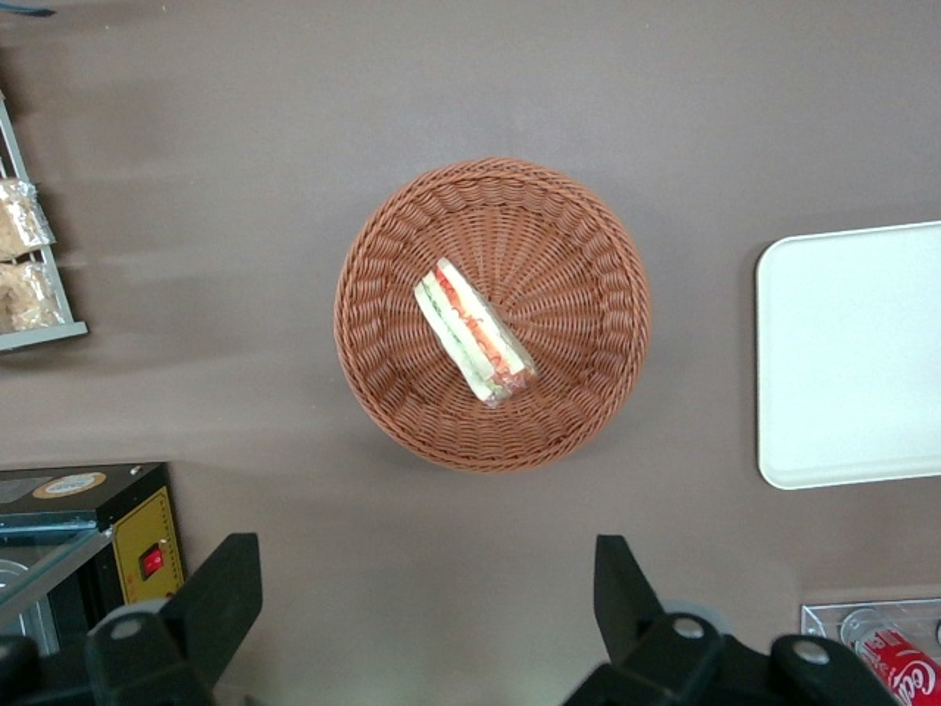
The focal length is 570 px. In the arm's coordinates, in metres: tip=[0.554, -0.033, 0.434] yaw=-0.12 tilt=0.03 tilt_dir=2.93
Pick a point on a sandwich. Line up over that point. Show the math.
Sandwich: pixel (475, 336)
Going straight down, the gripper lands at: (469, 359)
Gap right in the image ≈ 0.006 m
Gap up in the image ≈ 0.019 m
Image right, in the arm's axes = (cos(yaw), sin(yaw)) = (cos(-0.12), sin(-0.12)) = (0.993, -0.120)
Image up, in the arm's axes = (-sin(yaw), cos(yaw)) = (0.120, 0.993)
Move = gap right × image right + gap up × image up = 0.006 × (0.993, -0.120) + 0.019 × (0.120, 0.993) = (0.008, 0.018) m
Goal = tip + move = (0.554, -0.033) + (0.008, 0.018) = (0.562, -0.015) m
Length of the move = √(0.008² + 0.018²) = 0.01970 m
Already lined up (within 0.02 m)? 0.01970 < 0.02, so yes
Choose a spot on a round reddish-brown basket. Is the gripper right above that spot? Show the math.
Round reddish-brown basket: pixel (590, 237)
Going straight down, the gripper lands at: (469, 359)
Gap right in the image ≈ 0.112 m
Gap up in the image ≈ 0.103 m
Image right, in the arm's axes = (cos(yaw), sin(yaw)) = (cos(-0.12), sin(-0.12)) = (0.993, -0.120)
Image up, in the arm's axes = (-sin(yaw), cos(yaw)) = (0.120, 0.993)
Move = gap right × image right + gap up × image up = 0.112 × (0.993, -0.120) + 0.103 × (0.120, 0.993) = (0.124, 0.089) m
Goal = tip + move = (0.554, -0.033) + (0.124, 0.089) = (0.678, 0.056) m
Length of the move = √(0.124² + 0.089²) = 0.153 m
Lined up (within 0.02 m)? 0.153 ≥ 0.02, so no
